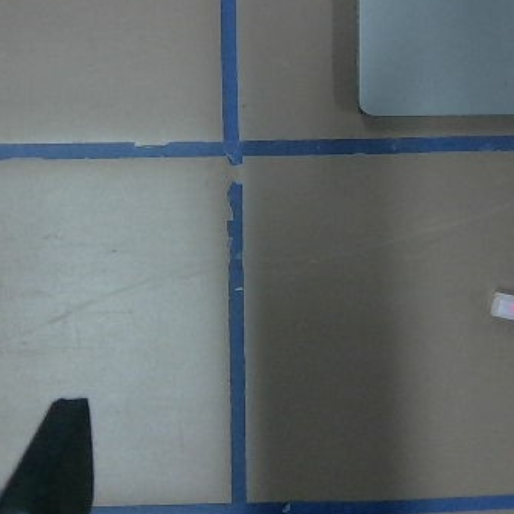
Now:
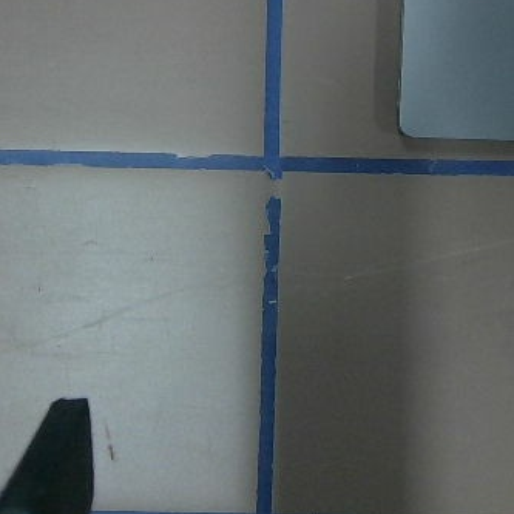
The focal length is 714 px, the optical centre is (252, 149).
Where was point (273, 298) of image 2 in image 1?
[239, 285]
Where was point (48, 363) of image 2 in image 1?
[13, 360]
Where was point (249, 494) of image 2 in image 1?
[223, 484]
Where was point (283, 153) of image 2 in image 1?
[243, 138]
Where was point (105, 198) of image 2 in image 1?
[64, 191]
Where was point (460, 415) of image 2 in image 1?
[433, 395]
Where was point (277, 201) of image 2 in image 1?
[238, 187]
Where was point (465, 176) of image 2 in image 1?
[428, 154]
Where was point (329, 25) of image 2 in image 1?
[284, 5]
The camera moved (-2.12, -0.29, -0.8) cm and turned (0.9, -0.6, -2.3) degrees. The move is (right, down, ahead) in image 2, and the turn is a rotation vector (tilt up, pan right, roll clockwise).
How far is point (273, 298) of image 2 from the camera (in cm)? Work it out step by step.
In image 1: (239, 285)
Lens distortion: small
With the camera's turn undone = (239, 285) rotated by (-0.9, 0.6, 2.3) degrees = (241, 296)
Disparity in x = 241 - 273 = -32 px
Pixels from centre = 241 - 252 = -11 px
Depth = (focal length × move right - pixels from centre × move ahead) / disparity = (714 × (-2.12) - (-11) × (-0.8)) / (-32) = (-1513.68 - 8.8) / (-32) = -1522.48 / (-32) = 47.6 cm
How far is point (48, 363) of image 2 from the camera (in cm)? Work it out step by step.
In image 1: (13, 360)
Lens distortion: small
With the camera's turn undone = (13, 360) rotated by (-0.9, 0.6, 2.3) degrees = (12, 362)
Disparity in x = 12 - 48 = -36 px
Pixels from centre = 12 - 252 = -240 px
Depth = (focal length × move right - pixels from centre × move ahead) / disparity = (714 × (-2.12) - (-240) × (-0.8)) / (-36) = (-1513.68 - 192) / (-36) = -1705.68 / (-36) = 47.4 cm
